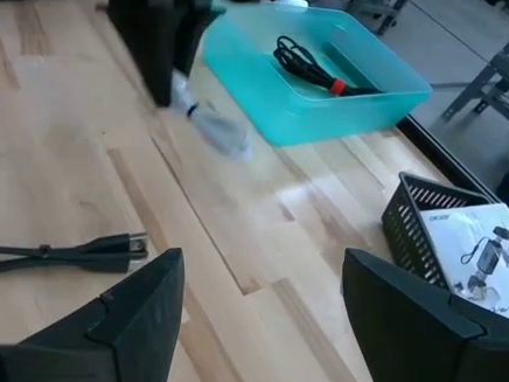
How far does the TCP still need to travel forward to reach the level of the white printed card at column 500, row 266?
Answer: About 17.6 cm
The white printed card at column 500, row 266, left or right of the fingertips, and how much?
Answer: 20.7 cm to the right
